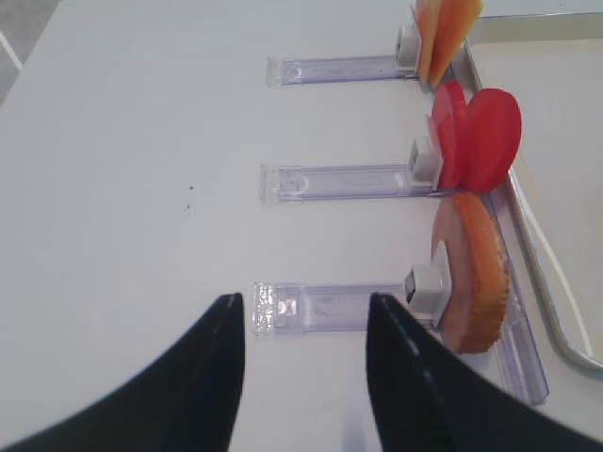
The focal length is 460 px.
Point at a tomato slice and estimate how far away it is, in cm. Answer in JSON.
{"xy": [493, 110], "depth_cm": 33.4}
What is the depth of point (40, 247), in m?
0.38
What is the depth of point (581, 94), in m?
0.44
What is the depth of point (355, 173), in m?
0.40
